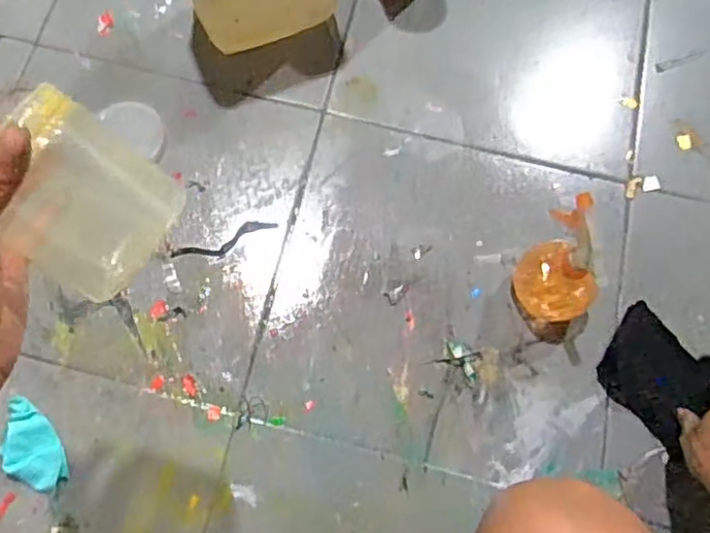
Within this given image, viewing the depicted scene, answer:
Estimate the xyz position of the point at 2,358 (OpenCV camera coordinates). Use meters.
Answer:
(-0.188, 0.049, 0.338)

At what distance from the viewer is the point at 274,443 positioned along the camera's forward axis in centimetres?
72.1

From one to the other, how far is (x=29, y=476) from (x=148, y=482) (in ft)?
0.409

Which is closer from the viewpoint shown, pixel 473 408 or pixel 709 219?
pixel 473 408

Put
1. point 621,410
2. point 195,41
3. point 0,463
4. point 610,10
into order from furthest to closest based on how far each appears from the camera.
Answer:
point 610,10
point 195,41
point 621,410
point 0,463

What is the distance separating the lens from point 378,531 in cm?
70.3

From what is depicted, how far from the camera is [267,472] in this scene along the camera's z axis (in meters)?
0.712

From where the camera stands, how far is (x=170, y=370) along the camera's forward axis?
0.735 meters

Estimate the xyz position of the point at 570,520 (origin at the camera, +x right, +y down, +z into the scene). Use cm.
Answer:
(11.0, 13.1, 35.2)

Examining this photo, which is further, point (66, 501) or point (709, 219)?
point (709, 219)

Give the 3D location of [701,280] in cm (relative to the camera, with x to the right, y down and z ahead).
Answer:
(42.0, 1.7, 84.7)

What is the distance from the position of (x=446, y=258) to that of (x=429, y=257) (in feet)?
0.069

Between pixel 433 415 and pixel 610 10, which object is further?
pixel 610 10

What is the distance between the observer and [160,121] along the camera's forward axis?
2.685 feet

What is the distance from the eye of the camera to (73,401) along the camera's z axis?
708 mm

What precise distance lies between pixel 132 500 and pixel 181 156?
41.1 cm

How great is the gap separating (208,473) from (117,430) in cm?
11.1

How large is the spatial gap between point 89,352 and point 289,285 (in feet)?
0.789

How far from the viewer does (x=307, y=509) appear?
70.5 centimetres

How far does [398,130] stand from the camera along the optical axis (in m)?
0.860

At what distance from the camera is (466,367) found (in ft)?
2.523

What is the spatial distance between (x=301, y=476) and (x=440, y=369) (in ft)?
0.647

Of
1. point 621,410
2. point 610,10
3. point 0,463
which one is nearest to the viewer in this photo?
point 0,463
